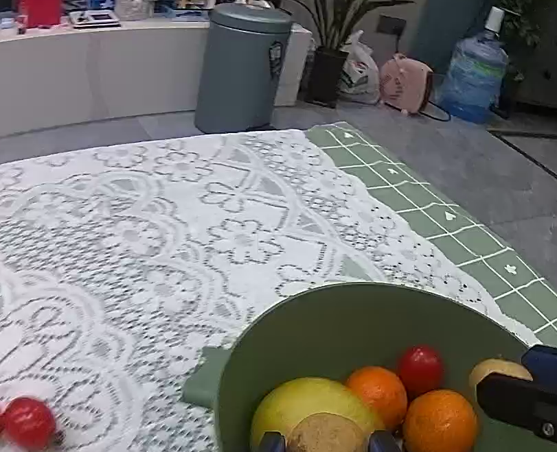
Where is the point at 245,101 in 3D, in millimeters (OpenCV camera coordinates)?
(-105, -385, 1551)

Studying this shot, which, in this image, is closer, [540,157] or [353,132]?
[353,132]

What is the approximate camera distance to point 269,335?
0.255 meters

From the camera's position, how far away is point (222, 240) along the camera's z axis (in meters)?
0.443

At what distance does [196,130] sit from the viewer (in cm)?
162.0

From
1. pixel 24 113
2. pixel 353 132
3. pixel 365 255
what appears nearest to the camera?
pixel 365 255

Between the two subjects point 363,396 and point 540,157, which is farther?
point 540,157

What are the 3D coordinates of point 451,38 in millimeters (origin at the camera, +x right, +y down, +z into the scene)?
(856, -1005, 2438)

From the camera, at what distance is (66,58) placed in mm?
1390

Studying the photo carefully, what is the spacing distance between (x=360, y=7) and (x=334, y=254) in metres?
1.640

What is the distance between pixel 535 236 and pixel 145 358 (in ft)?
4.911

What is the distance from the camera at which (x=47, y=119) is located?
4.768 ft

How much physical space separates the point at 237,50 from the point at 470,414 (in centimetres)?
136.4

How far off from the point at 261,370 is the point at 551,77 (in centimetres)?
290.3

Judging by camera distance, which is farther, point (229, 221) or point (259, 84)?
point (259, 84)

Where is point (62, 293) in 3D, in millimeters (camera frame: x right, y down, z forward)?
(-161, 44, 355)

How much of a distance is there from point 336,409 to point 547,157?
2405 millimetres

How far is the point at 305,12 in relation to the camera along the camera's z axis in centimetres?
193.1

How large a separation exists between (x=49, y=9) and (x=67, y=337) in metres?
1.424

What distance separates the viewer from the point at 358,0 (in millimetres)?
1890

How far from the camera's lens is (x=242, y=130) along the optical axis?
5.240 feet

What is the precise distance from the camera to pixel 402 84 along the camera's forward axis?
2127 mm

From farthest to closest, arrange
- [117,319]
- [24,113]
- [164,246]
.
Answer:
[24,113] → [164,246] → [117,319]
